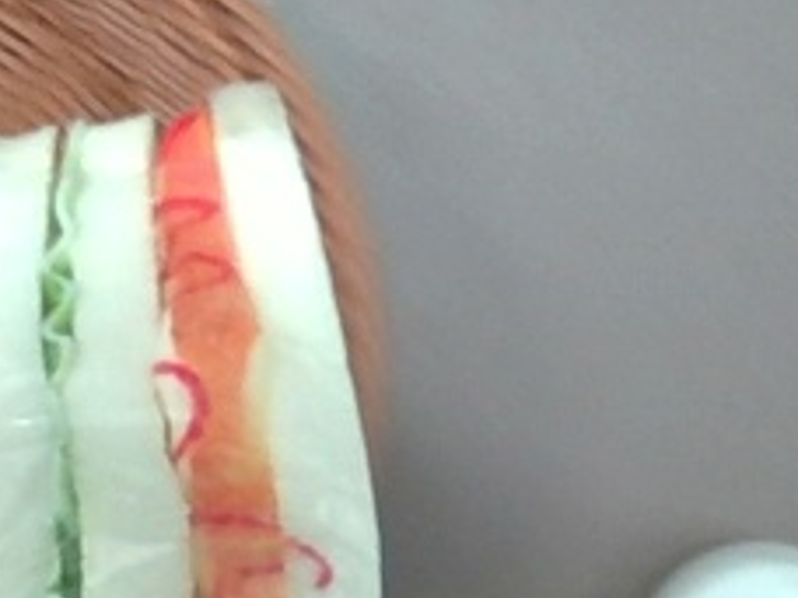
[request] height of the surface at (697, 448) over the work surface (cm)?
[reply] 0.0
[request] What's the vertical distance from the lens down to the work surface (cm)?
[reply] 38.7
